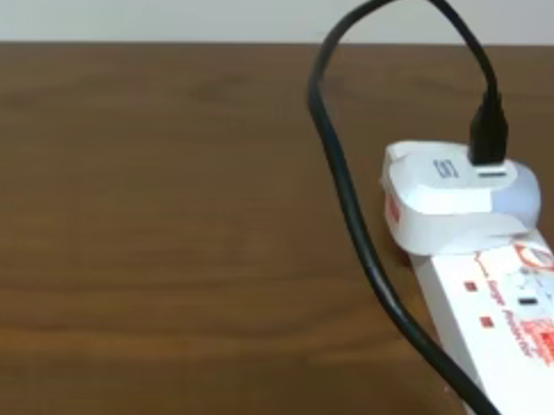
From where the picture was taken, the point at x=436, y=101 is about 53.3cm away.
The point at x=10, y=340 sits 32.7cm from the camera.
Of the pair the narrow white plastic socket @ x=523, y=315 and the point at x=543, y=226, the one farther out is the point at x=543, y=226.
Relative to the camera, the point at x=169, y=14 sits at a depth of 59.9cm.
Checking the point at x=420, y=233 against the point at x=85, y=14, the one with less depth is the point at x=420, y=233.
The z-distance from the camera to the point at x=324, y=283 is 36.5cm.
